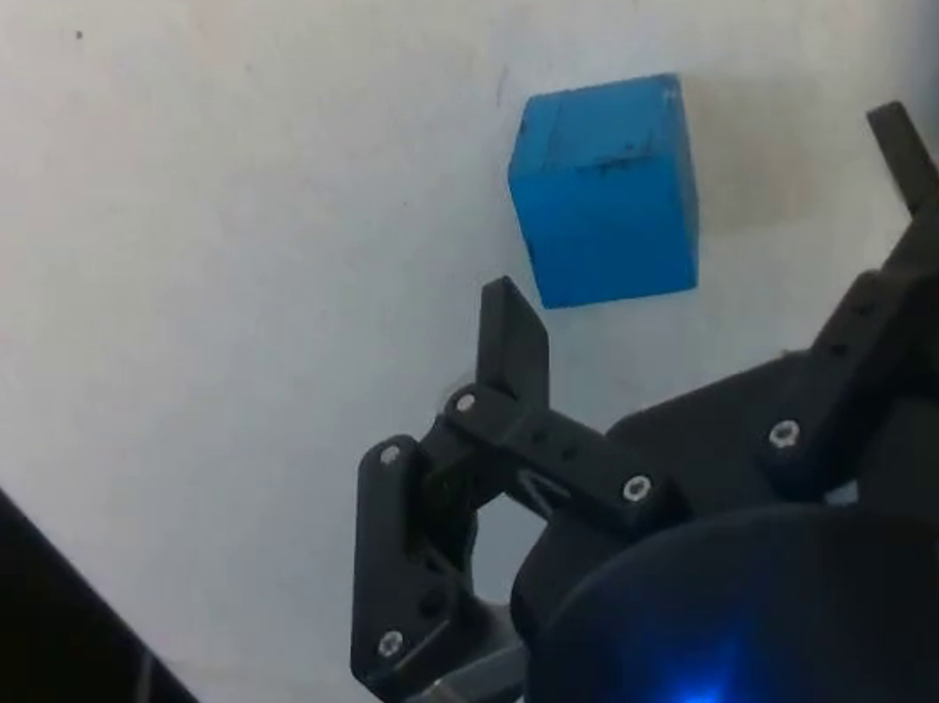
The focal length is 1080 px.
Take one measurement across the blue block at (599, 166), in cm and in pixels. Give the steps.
Real span ≈ 6.8 cm
Endpoints: (588, 86), (619, 299)
Span in pixels = √((619 - 588)² + (299 - 86)²) = 215 px
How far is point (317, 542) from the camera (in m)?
0.504
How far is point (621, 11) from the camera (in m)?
0.329
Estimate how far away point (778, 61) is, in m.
0.333
